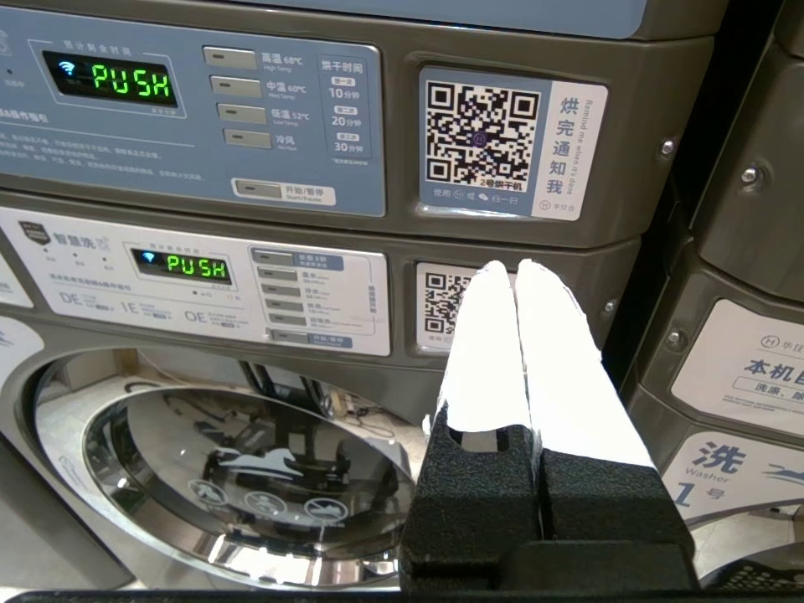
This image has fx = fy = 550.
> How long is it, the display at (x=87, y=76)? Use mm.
66 mm
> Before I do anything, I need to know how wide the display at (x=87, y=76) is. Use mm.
22 mm
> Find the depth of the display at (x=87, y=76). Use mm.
290 mm
